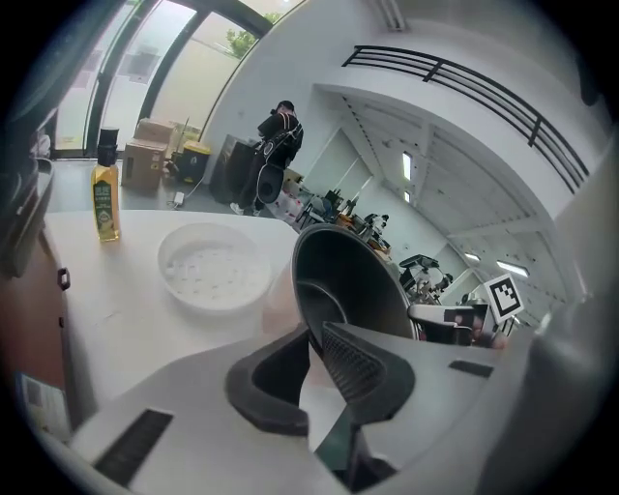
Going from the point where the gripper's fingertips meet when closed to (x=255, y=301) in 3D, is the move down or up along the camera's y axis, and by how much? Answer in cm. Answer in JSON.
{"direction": "down", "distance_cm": 4.6}

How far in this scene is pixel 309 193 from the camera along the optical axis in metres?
3.172

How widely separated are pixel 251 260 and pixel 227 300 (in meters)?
0.121

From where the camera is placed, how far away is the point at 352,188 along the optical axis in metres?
5.097

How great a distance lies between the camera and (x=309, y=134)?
2.550m

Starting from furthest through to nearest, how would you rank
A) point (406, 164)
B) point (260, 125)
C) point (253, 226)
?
point (406, 164) → point (260, 125) → point (253, 226)

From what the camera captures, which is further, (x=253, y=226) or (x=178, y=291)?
(x=253, y=226)

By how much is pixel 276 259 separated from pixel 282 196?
2298mm

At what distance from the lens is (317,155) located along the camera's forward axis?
3090 millimetres

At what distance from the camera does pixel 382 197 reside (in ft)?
17.301

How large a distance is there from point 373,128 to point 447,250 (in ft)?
15.697

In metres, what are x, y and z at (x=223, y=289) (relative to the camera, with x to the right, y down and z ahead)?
(-0.166, 0.072, 0.244)

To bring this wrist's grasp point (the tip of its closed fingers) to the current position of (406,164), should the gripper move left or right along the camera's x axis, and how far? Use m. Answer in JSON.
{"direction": "right", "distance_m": 1.924}

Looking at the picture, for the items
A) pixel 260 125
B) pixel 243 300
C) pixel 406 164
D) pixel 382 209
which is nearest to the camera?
pixel 243 300

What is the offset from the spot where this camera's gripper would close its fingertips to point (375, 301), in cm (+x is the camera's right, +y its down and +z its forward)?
(8.5, 2.1, 9.0)

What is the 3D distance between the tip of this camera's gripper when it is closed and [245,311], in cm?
19.4

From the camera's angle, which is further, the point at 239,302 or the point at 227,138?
the point at 227,138

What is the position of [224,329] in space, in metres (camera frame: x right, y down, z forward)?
(-0.141, 0.125, 0.197)

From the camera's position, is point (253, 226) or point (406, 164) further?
point (406, 164)

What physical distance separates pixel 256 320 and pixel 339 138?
4.109 m

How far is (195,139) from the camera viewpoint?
1.587m

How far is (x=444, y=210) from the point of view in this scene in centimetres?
330.3

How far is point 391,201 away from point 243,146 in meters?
5.390

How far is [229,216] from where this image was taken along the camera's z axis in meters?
0.437

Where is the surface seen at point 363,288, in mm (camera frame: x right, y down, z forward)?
(74, 55, 205)

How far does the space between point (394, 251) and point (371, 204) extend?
82.32 inches

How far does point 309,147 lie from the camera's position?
2781mm
